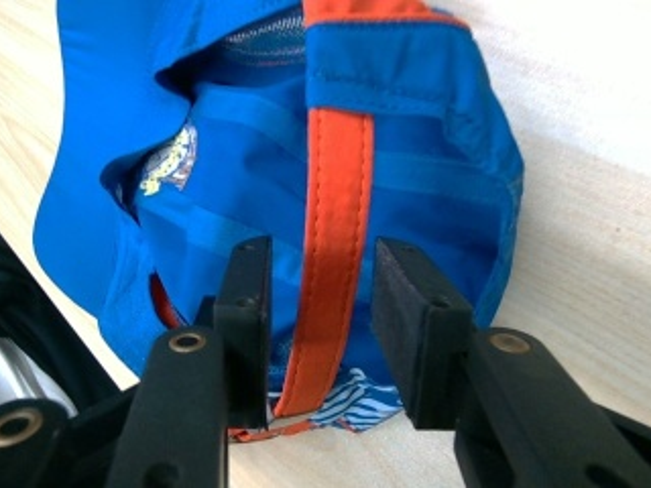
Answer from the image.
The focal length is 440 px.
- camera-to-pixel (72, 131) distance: 24.7 cm.
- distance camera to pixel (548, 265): 14.3 cm.
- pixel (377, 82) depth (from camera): 10.4 cm.
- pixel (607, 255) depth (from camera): 13.6 cm.
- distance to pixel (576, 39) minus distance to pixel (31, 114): -14.3 cm.
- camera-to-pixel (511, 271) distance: 14.5 cm.
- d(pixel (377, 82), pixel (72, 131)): 21.8 cm.
